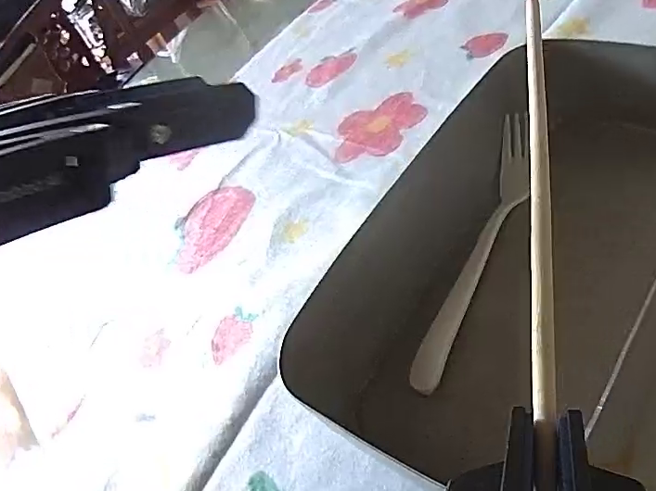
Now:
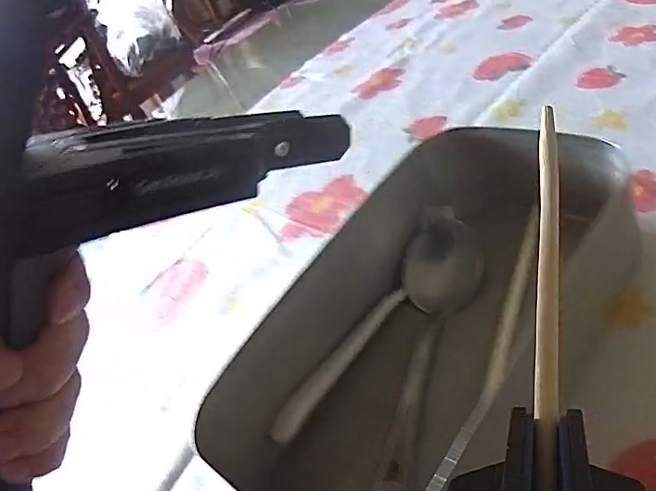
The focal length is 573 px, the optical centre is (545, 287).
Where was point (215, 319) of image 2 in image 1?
[269, 247]
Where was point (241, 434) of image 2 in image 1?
[330, 361]
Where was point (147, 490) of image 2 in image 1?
[208, 440]
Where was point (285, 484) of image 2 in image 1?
[375, 421]
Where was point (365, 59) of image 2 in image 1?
out of view
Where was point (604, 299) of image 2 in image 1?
out of view
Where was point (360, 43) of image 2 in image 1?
out of view
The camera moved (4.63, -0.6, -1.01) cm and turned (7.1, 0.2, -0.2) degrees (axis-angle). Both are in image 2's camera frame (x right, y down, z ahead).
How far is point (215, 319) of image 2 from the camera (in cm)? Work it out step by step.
In image 1: (269, 247)
Lens distortion: too large to triangulate
Estimated depth ≈ 32.6 cm
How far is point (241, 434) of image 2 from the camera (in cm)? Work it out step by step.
In image 1: (330, 361)
Lens distortion: too large to triangulate
Estimated depth ≈ 22.2 cm
